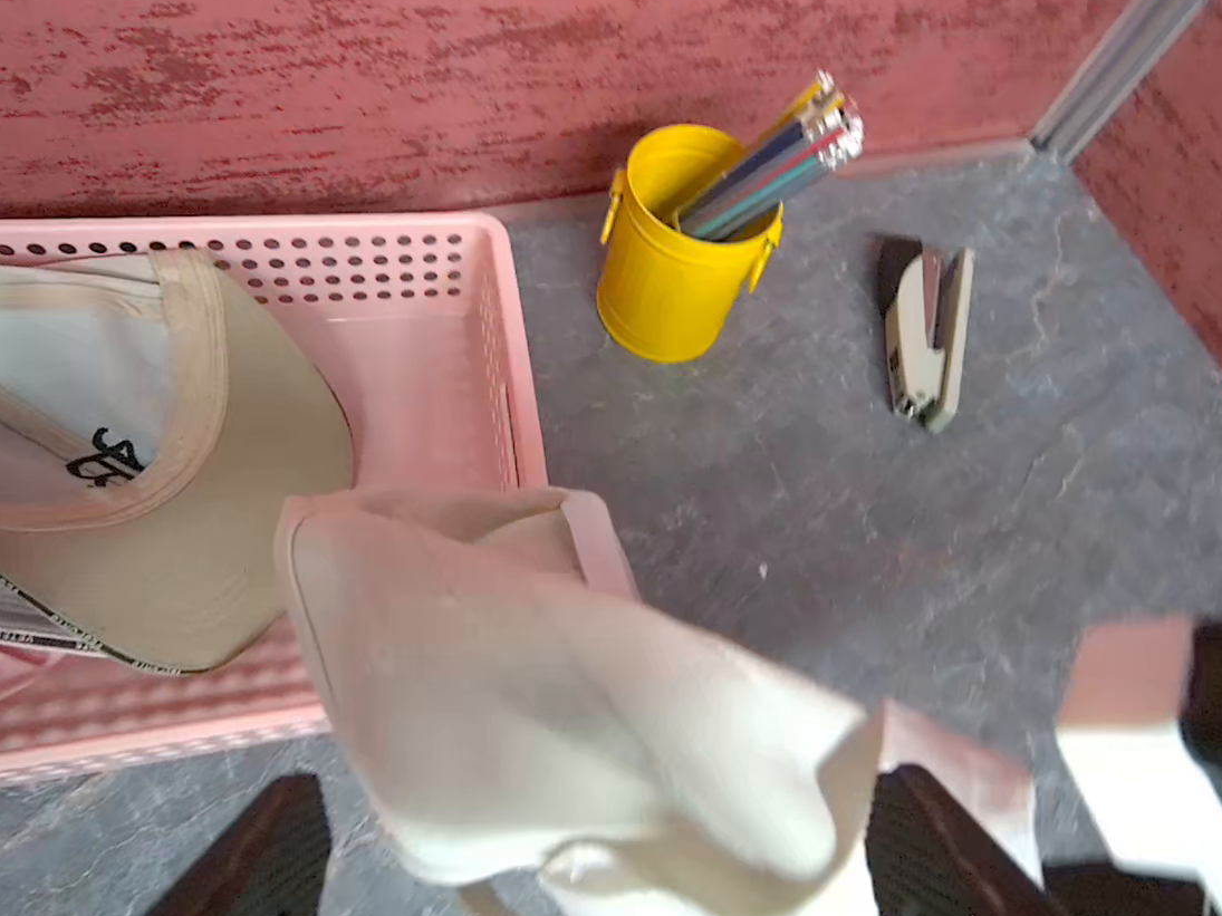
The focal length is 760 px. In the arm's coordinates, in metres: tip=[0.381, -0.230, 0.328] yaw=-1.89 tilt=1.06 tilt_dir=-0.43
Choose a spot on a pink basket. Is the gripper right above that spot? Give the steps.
Pink basket: pixel (394, 289)
Where the gripper would land: (480, 883)
Gap right in the picture: about -0.079 m
Gap up in the picture: about 0.298 m
Picture right, in the arm's axes = (cos(yaw), sin(yaw)) = (cos(-1.89), sin(-1.89)) = (-0.314, -0.949)
Picture up, in the arm's axes = (-sin(yaw), cos(yaw)) = (0.949, -0.314)
Move = gap right * picture right + gap up * picture up = -0.079 * (-0.314, -0.949) + 0.298 * (0.949, -0.314) = (0.308, -0.019) m
Target = tip + move = (0.381, -0.230) + (0.308, -0.019) = (0.689, -0.249) m
Distance to move = sqrt(0.308^2 + (-0.019)^2) = 0.309 m
Lined up (within 0.02 m)? 0.309 >= 0.02, so no
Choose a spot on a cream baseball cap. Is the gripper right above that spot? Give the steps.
Cream baseball cap: pixel (66, 433)
Where the gripper would land: (480, 883)
Gap right in the picture: about -0.230 m
Gap up in the picture: about 0.186 m
Picture right, in the arm's axes = (cos(yaw), sin(yaw)) = (cos(-1.89), sin(-1.89)) = (-0.314, -0.949)
Picture up, in the arm's axes = (-sin(yaw), cos(yaw)) = (0.949, -0.314)
Move = gap right * picture right + gap up * picture up = -0.230 * (-0.314, -0.949) + 0.186 * (0.949, -0.314) = (0.249, 0.160) m
Target = tip + move = (0.381, -0.230) + (0.249, 0.160) = (0.630, -0.070) m
Distance to move = sqrt(0.249^2 + 0.160^2) = 0.296 m
Lined up (within 0.02 m)? 0.296 >= 0.02, so no
